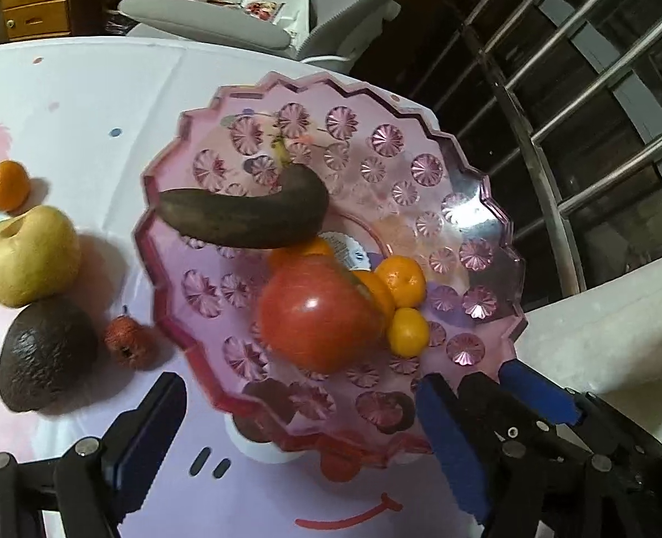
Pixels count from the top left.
distance camera to the yellow pear at (27, 256) - 13.0 centimetres.
the dark avocado at (47, 353) depth estimate - 12.7 centimetres.
depth to the red apple at (319, 317) - 15.6 centimetres.
depth reading for the pink plastic fruit plate at (477, 223) - 27.5 centimetres.
the pink cartoon cloth at (210, 522) range from camera - 16.5 centimetres.
dist the yellow pear at (27, 256) to the pink plastic fruit plate at (477, 223) - 32.4 centimetres.
range to the dark overripe banana at (244, 215) - 16.3 centimetres.
the grey chair at (210, 24) depth from viewpoint - 31.6 centimetres.
